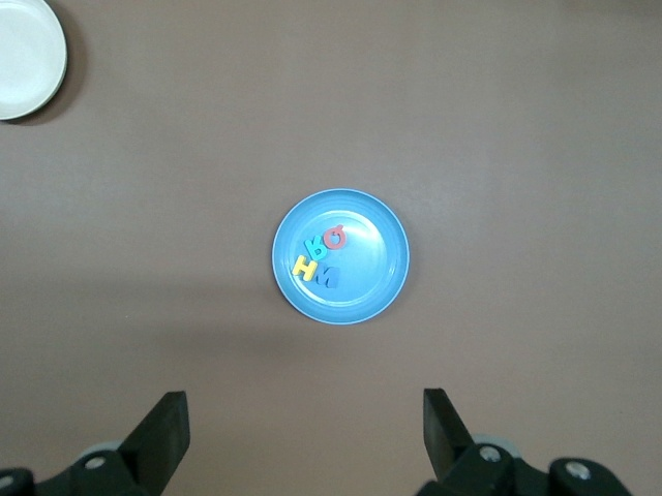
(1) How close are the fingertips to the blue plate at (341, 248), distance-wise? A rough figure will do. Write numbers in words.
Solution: forty-three centimetres
